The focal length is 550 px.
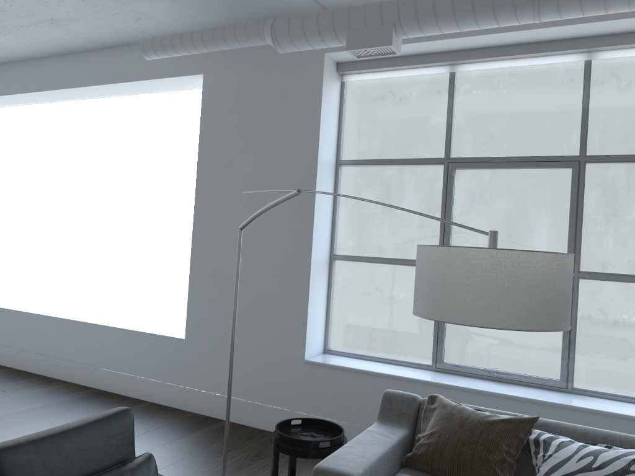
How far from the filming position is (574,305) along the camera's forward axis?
3.64 metres

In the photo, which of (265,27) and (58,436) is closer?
(58,436)

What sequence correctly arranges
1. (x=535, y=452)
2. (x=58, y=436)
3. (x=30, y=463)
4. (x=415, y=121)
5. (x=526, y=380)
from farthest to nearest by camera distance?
(x=415, y=121) > (x=526, y=380) > (x=535, y=452) > (x=58, y=436) > (x=30, y=463)

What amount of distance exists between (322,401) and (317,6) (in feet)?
9.60

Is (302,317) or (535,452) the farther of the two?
(302,317)

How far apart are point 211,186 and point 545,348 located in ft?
52.8

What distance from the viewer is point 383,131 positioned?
1691 centimetres

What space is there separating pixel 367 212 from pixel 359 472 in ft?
47.2

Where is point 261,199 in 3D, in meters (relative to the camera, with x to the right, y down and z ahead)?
(-0.44, -0.31, 4.40)

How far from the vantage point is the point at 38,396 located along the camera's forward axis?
477 cm

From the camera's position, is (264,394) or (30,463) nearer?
(30,463)

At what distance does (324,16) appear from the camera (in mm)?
3420

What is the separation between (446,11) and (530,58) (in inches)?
41.6

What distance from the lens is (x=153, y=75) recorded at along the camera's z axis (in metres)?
4.99

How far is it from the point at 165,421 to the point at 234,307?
1.69 m

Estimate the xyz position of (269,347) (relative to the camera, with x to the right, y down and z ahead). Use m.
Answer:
(-0.38, 0.86, 4.31)

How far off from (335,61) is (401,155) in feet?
43.7

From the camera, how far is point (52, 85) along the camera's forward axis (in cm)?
562

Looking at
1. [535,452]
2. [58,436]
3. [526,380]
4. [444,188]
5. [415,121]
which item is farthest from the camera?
[415,121]

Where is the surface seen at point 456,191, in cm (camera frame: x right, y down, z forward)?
(446, -148, 1763)

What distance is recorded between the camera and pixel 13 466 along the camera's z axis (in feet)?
6.13

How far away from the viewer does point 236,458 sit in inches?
144

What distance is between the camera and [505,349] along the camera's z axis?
1765 cm
